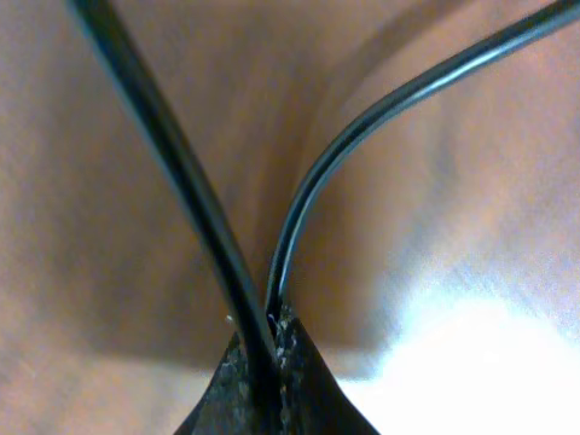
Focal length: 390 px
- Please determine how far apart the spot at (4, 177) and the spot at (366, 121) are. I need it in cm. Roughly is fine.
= 8
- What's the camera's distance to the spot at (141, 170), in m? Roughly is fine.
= 0.09
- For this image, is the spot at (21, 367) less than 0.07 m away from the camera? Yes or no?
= no
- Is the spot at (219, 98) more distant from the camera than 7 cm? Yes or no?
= yes
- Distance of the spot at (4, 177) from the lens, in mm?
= 88
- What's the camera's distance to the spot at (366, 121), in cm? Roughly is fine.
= 8
